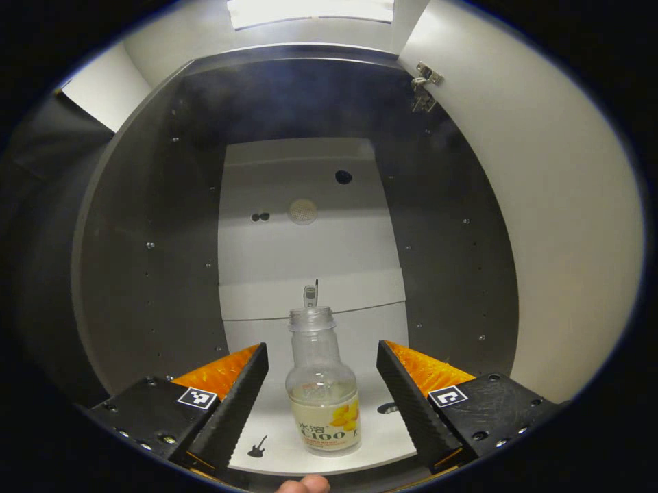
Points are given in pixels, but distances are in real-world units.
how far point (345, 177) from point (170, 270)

0.367 meters.

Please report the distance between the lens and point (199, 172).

0.290 meters.

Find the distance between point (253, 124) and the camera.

0.369 meters.

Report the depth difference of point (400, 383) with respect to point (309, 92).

-0.197 meters.

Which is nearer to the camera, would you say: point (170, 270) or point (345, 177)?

Point (170, 270).

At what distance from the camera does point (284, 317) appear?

0.346 meters.

